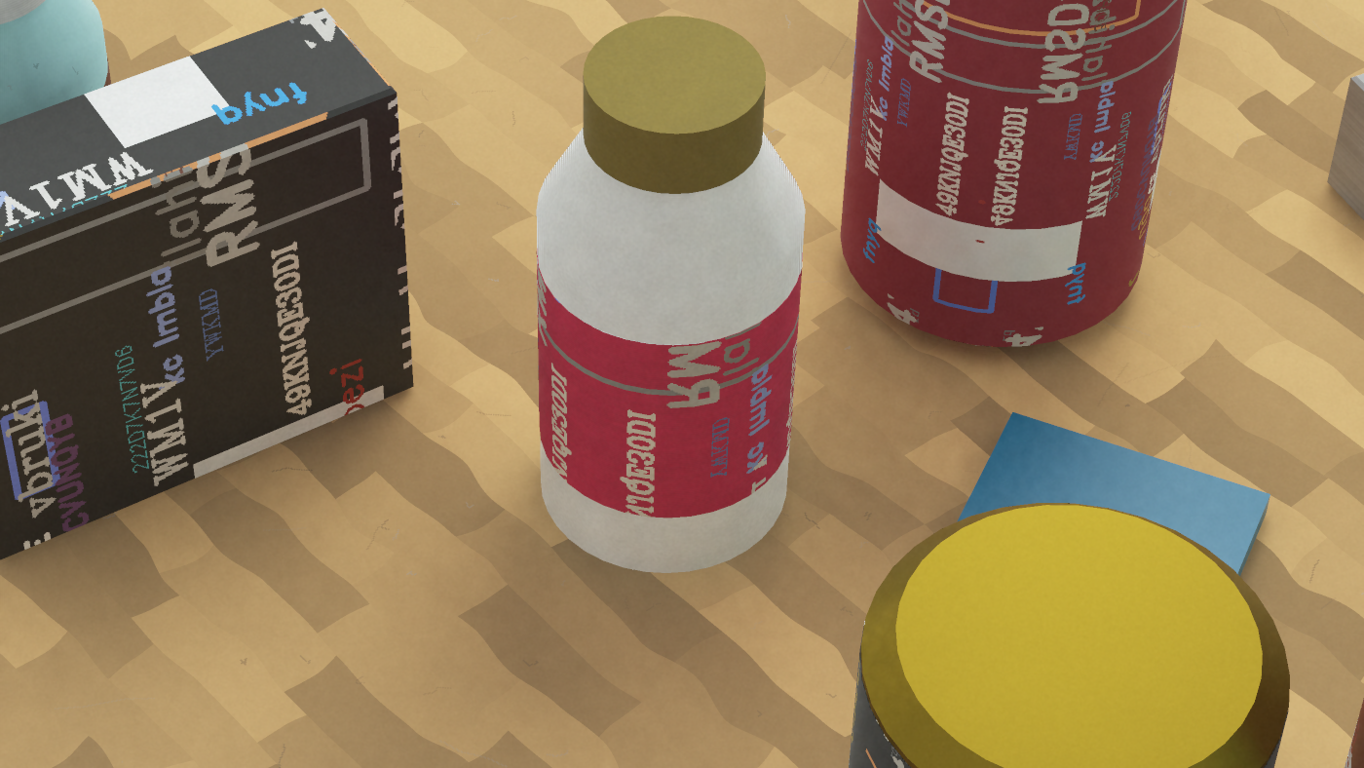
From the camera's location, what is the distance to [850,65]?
671 mm

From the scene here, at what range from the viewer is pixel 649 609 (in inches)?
22.19

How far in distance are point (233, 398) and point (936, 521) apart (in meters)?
0.131

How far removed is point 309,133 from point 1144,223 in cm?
16.6

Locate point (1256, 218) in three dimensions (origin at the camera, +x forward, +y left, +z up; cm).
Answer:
(64.0, -11.7, 3.4)

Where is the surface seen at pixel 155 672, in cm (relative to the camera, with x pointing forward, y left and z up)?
(55.1, 9.2, -5.1)

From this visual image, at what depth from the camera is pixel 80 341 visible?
0.544m

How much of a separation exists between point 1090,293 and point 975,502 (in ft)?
0.170

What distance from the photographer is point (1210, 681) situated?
0.382 metres

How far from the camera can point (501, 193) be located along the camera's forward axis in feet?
2.101

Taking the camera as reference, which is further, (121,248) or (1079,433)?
(1079,433)

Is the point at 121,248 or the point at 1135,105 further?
the point at 1135,105

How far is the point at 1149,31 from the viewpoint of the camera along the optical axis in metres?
0.558

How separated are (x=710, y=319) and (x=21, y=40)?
0.449 ft

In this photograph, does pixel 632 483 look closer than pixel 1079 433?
Yes

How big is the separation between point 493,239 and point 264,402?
2.84 inches

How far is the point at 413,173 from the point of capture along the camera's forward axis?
644mm

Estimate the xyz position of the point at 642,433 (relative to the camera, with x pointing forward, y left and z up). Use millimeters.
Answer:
(544, 7, -9)

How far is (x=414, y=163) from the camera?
64.6 cm

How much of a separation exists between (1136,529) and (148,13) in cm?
34.3

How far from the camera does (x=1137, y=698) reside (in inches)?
14.96
